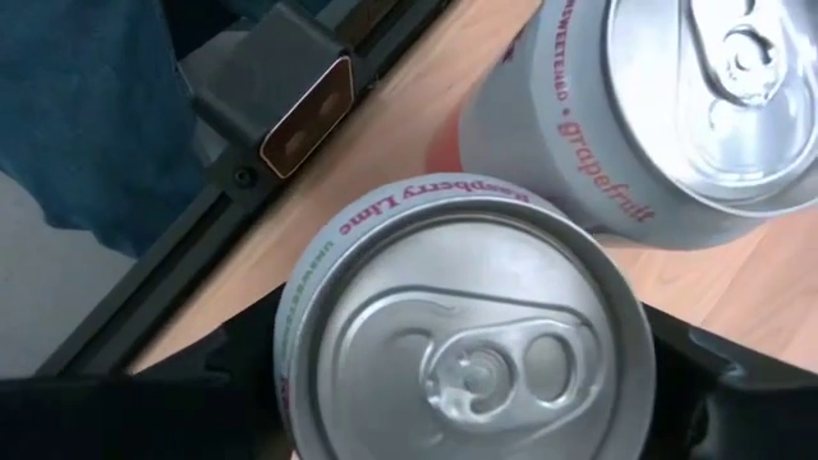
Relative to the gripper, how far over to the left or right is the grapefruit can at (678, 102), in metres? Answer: right 0.036 metres
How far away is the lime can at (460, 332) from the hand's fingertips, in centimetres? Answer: 4.6 centimetres
